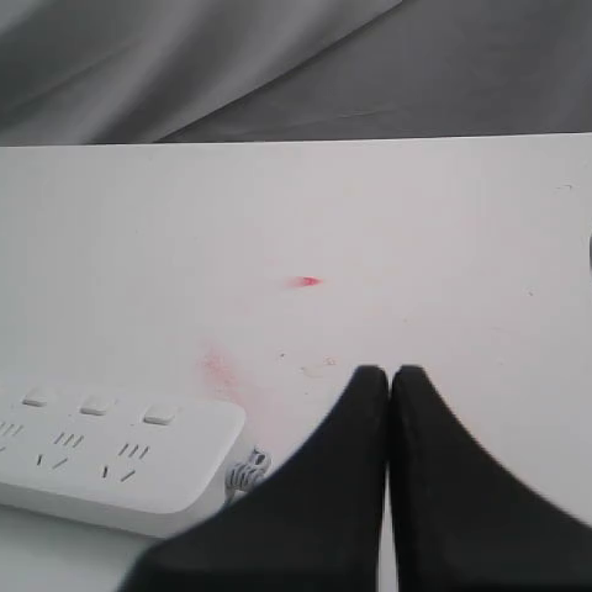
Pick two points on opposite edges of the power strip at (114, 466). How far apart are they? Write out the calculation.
True span ≈ 7.4 cm
Endpoints: (108, 526), (122, 395)
Span in the image = √((122 - 108)² + (526 - 395)²) = 132 px
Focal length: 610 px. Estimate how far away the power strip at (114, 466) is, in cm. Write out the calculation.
Depth = focal length × true span / span in the image = 610 × 7.4 / 132 = 34.2 cm
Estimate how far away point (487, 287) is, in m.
0.45
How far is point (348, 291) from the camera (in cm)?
46.5
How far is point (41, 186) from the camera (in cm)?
71.4
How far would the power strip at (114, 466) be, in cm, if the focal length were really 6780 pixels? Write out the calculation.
Depth = focal length × true span / span in the image = 6780 × 7.4 / 132 = 380.1 cm
